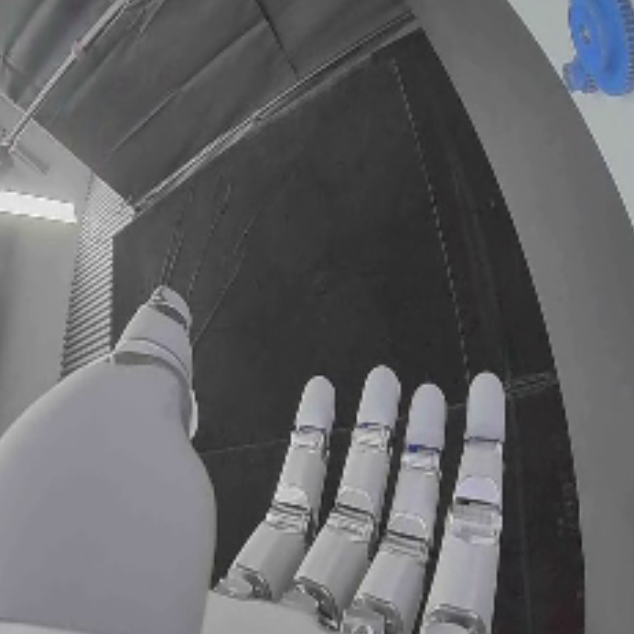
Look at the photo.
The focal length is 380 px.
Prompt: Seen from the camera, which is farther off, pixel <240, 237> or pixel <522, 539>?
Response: pixel <240, 237>

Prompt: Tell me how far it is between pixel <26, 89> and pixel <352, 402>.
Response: ~130.8cm

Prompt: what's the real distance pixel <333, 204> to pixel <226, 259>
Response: ~32.1cm

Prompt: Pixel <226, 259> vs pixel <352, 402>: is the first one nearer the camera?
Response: nope

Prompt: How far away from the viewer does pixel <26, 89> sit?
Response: ~93.4cm

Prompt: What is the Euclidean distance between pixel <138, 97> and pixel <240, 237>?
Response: ~58.2cm

